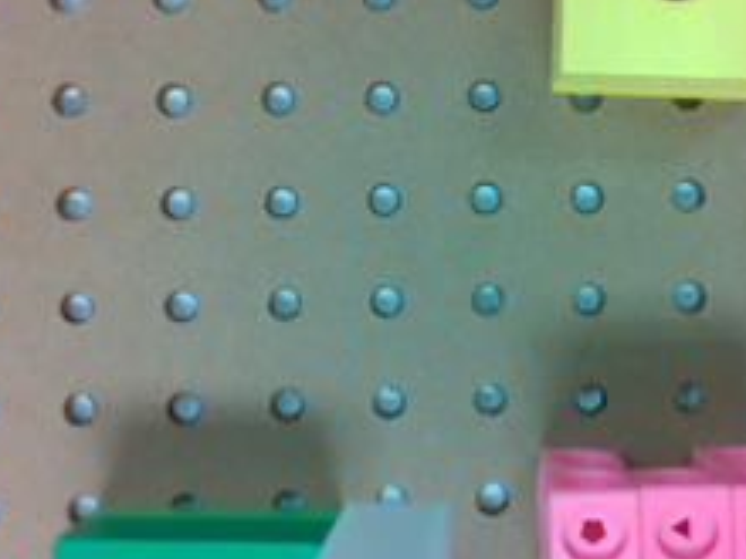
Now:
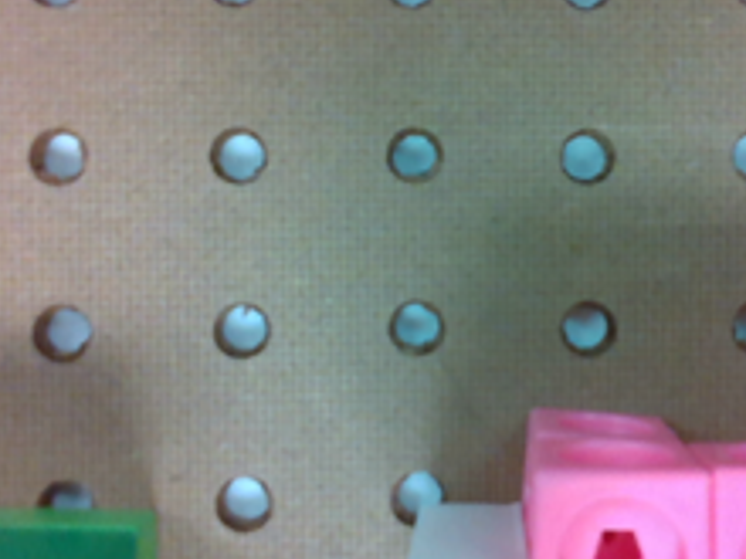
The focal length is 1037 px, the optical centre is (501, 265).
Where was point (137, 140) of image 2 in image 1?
[329, 294]
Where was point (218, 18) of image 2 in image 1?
[375, 223]
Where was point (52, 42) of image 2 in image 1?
[280, 239]
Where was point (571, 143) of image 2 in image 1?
[579, 290]
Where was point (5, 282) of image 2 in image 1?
[254, 376]
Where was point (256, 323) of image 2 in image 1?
[396, 397]
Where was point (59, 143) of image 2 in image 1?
[283, 295]
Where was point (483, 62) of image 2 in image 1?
[527, 245]
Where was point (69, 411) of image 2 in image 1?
[291, 450]
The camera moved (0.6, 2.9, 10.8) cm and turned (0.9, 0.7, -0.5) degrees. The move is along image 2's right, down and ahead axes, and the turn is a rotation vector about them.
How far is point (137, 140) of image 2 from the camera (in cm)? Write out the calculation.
In image 1: (329, 294)
Lens distortion: small
With the camera's turn undone = (329, 294) rotated by (-0.9, -0.7, 0.5) degrees = (316, 309)
Disparity in x = 316 − 137 = 179 px
Pixels from centre = 316 − 501 = -185 px
Depth = (focal length × move right − pixels from centre × move ahead) ÷ disparity = (1037 × 0.6 − (-185) × 10.8) ÷ 179 = (622.2 − (-1998)) ÷ 179 = 2620.2 ÷ 179 = 14.6 cm
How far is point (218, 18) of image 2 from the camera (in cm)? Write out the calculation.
In image 1: (375, 223)
Lens distortion: small
With the camera's turn undone = (375, 223) rotated by (-0.9, -0.7, 0.5) degrees = (362, 238)
Disparity in y = 238 − 18 = 220 px
Pixels from centre = 238 − 265 = -27 px
Depth = (focal length × move down − pixels from centre × move ahead) ÷ disparity = (1037 × 2.9 − (-27) × 10.8) ÷ 220 = (3007.3 − (-291.6)) ÷ 220 = 3298.9 ÷ 220 = 15.0 cm
